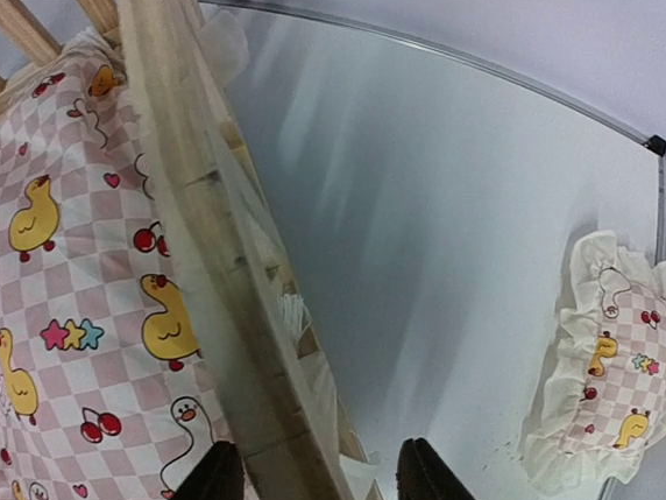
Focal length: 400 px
### Depth reading at the point at [274, 495]? Answer in mm.
It's about 77 mm away.

### Depth reading at the point at [148, 465]? Answer in mm.
It's about 161 mm away.

### Depth reading at the point at [189, 391]? Answer in mm.
It's about 173 mm away.

### Depth reading at the point at [467, 442]? Answer in mm.
It's about 353 mm away.

### Depth reading at the point at [395, 171]? Answer in mm.
It's about 405 mm away.

